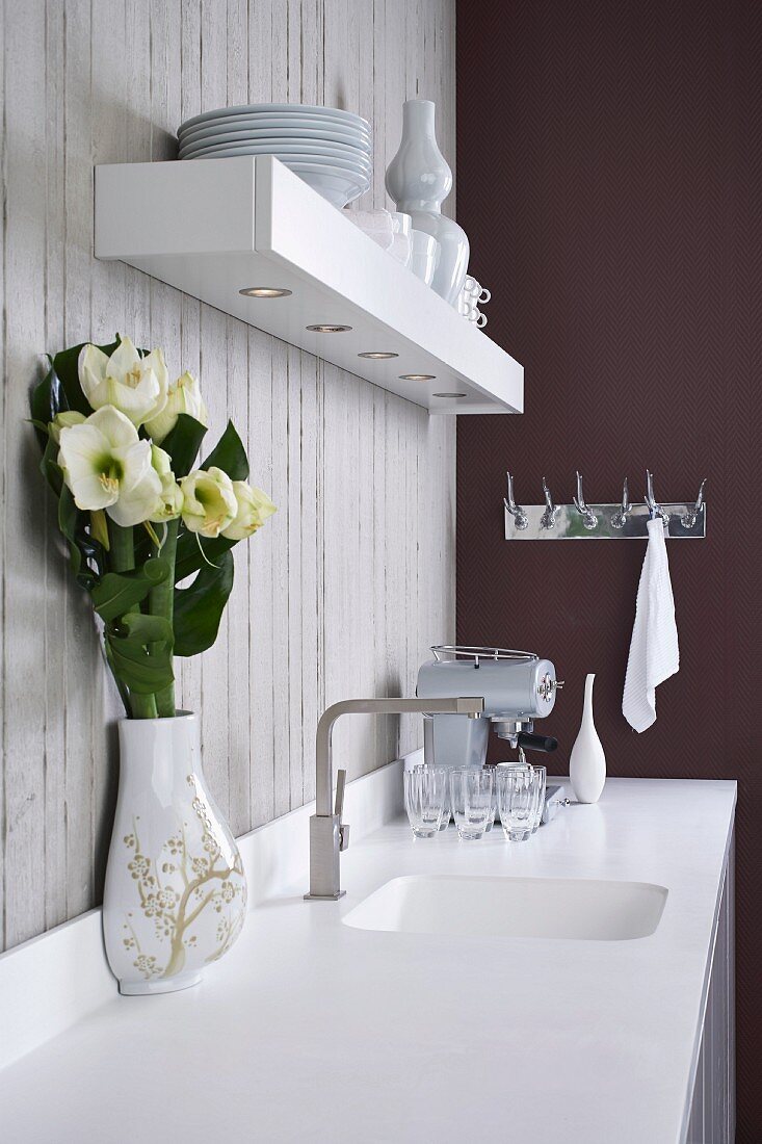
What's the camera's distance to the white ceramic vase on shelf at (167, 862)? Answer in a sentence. The z-distance from the camera to the white ceramic vase on shelf at (167, 862) is 2.32m.
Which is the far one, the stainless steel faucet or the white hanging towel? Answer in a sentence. Between the stainless steel faucet and the white hanging towel, the one lying at greater depth is the white hanging towel.
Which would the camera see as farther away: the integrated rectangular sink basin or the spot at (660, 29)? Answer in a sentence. Between the integrated rectangular sink basin and the spot at (660, 29), the one lying at greater depth is the spot at (660, 29).
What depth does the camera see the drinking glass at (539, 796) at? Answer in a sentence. By my estimate, the drinking glass at (539, 796) is 3.19m from the camera.
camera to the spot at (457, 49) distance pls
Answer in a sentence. The camera sees the spot at (457, 49) at a depth of 4.17m.
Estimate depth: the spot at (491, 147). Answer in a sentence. The spot at (491, 147) has a depth from the camera of 4.15m.
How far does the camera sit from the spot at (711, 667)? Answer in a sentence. The spot at (711, 667) has a depth from the camera of 3.99m.
